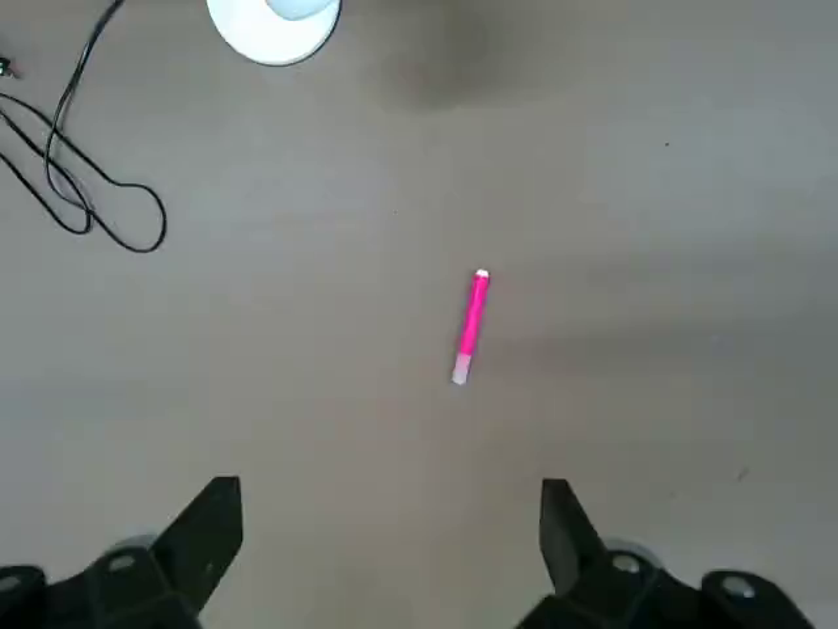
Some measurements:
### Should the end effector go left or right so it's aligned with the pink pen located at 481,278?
right

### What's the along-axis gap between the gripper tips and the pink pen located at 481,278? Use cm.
41.5

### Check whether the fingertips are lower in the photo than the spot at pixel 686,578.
no

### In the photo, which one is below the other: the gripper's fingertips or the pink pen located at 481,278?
the gripper's fingertips

